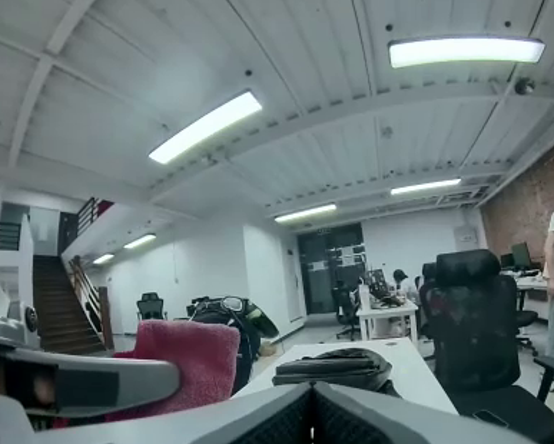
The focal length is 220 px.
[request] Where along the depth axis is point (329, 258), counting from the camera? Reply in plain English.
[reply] It's roughly 4.9 m from the lens.
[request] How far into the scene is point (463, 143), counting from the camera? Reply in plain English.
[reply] Point (463, 143) sits about 2.5 m away.
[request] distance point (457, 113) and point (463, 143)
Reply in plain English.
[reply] 0.8 m or so.
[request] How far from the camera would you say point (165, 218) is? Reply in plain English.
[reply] Close to 4.5 m.
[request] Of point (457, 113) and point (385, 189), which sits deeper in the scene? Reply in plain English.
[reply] Farther: point (385, 189)
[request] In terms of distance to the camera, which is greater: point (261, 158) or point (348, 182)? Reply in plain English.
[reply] That would be point (348, 182).
